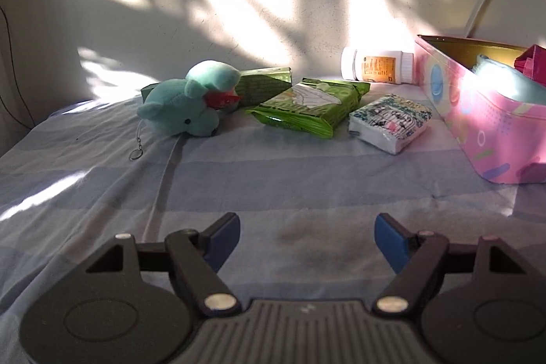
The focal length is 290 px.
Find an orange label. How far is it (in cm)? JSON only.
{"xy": [377, 69], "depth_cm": 39.5}
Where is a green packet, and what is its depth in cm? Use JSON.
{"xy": [314, 106], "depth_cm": 27.7}
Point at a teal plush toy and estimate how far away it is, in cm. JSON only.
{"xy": [179, 106], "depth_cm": 25.7}
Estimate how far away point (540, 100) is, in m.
0.220
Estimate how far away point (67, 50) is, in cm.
38.5
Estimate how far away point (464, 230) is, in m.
0.167
